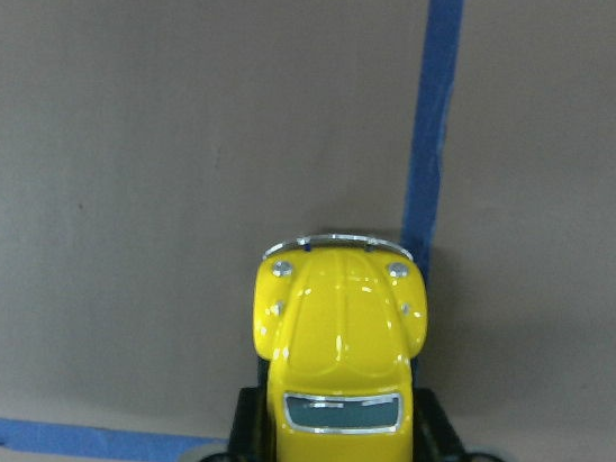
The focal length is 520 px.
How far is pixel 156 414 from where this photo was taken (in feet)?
0.54

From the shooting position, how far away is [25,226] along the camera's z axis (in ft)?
0.52

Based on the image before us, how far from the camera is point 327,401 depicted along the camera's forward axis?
0.13m

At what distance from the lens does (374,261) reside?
14.3cm

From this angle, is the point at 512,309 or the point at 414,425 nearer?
the point at 414,425

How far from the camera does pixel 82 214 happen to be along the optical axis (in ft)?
0.52

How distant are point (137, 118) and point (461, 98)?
0.10 m

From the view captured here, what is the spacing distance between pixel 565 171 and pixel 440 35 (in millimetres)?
56

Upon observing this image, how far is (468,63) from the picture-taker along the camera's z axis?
0.15 meters

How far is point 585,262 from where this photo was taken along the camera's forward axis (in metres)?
0.16

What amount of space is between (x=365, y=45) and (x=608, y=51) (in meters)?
0.07

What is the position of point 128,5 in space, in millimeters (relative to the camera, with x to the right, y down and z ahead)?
(-52, -66, 151)

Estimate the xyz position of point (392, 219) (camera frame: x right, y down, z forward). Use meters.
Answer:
(0.026, -0.003, 0.160)

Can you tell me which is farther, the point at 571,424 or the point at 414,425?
the point at 571,424

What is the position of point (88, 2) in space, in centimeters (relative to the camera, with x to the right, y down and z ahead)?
(-6.4, -6.7, 15.1)

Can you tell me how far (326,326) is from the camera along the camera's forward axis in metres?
0.14

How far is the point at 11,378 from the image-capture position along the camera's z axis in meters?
0.16

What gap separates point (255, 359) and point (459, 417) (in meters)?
0.07

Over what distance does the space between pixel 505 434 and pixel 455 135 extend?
96mm

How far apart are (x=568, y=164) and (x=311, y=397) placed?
0.10 meters
